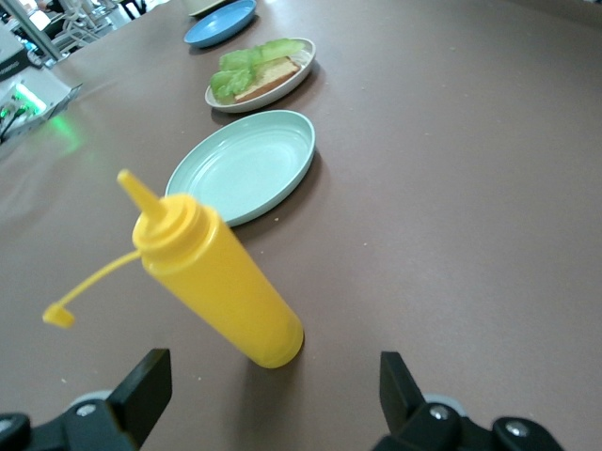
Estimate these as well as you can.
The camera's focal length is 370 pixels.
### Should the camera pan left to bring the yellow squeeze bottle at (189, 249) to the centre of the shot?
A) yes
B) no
A

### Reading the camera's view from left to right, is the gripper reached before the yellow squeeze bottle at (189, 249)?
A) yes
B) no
B

